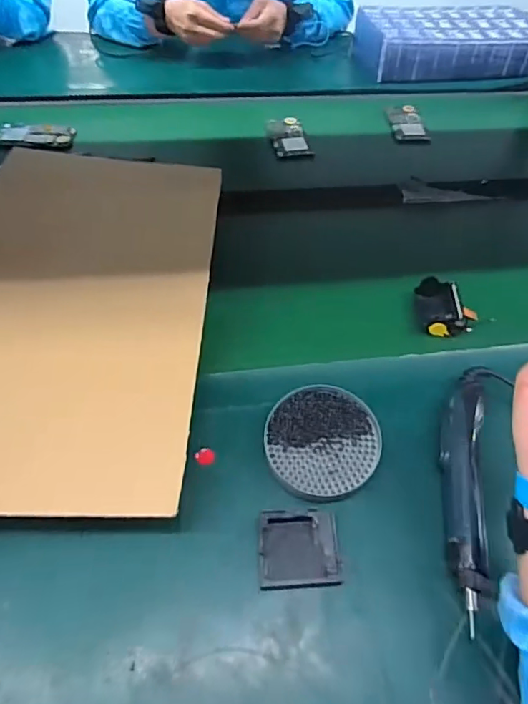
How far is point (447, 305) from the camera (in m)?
0.624
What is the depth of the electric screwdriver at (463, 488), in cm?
48.1
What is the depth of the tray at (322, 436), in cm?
51.1
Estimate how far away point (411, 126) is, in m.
0.964
